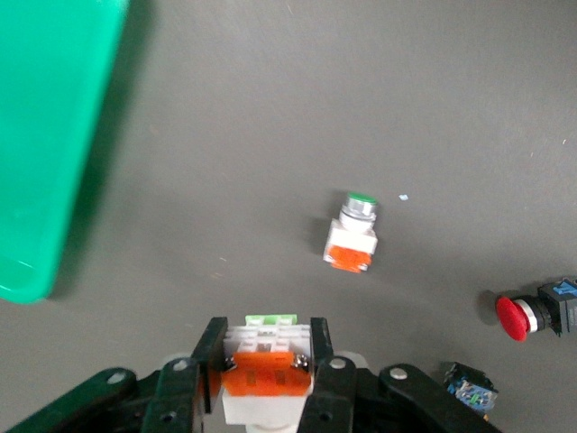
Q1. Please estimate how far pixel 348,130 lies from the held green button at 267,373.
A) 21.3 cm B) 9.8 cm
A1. A

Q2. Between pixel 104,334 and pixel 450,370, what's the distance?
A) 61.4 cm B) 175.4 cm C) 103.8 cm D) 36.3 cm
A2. D

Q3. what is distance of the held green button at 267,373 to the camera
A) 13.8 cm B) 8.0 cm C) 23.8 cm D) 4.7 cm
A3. A

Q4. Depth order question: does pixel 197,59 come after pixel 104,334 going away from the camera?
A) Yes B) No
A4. B

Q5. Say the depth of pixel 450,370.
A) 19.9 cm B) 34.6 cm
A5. B

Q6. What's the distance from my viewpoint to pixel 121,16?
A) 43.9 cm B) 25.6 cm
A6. B

